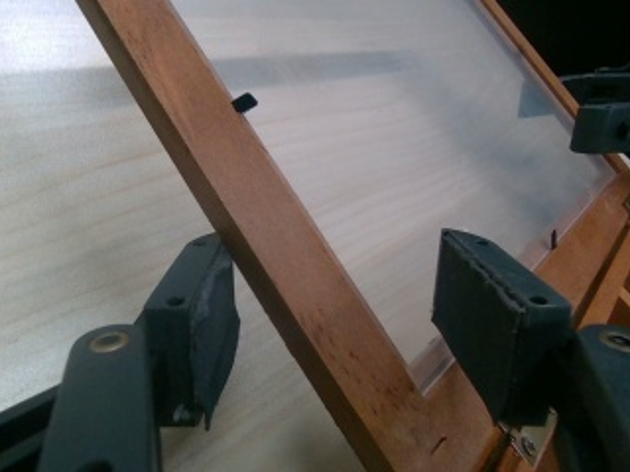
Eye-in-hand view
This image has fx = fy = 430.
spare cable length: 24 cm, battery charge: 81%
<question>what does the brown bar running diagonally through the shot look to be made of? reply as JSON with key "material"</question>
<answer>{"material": "wood"}</answer>
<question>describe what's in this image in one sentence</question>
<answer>Dark gripper fingers sit on either side of one bar of a brown wooden frame with a clear panel, above a pale wood-grain surface.</answer>
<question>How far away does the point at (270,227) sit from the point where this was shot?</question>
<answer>Roughly 94 mm.</answer>
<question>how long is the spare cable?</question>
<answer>24 cm</answer>
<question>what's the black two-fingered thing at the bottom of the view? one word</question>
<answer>Gripper</answer>
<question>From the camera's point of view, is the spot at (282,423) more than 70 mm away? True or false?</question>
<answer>True.</answer>
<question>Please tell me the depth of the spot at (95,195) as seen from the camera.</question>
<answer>Roughly 139 mm.</answer>
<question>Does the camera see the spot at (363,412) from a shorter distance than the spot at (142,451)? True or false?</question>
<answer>False.</answer>
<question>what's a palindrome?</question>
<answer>A palindrome is a word or phrase that reads the same forwards and backwards.</answer>
